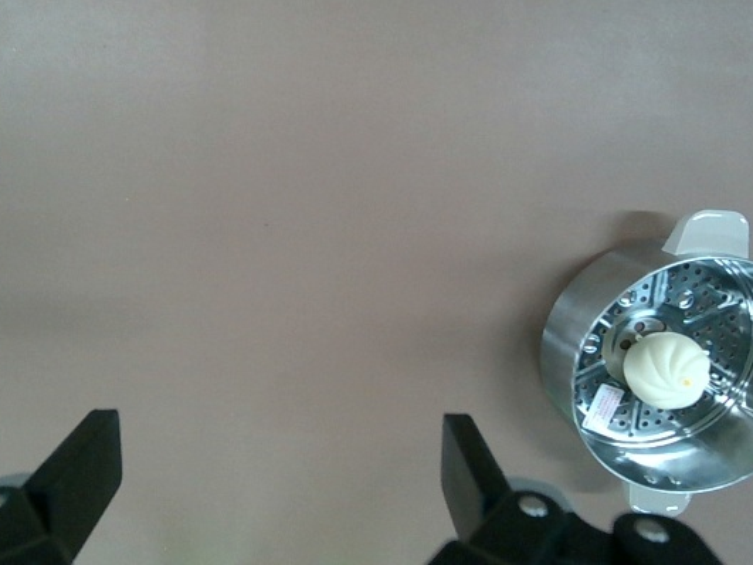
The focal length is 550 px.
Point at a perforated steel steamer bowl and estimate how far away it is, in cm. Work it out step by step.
Position in the image: (695, 287)
Edges: (617, 249), (737, 480)
Apparent size = √((737 − 617)² + (480 − 249)²) = 260 px
Real size ≈ 25.4 cm
Depth = focal length × real size ÷ apparent size = 550 × 25.4 ÷ 260 = 53.7 cm
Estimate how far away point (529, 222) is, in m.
0.555
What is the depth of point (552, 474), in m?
0.610
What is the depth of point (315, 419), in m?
0.592
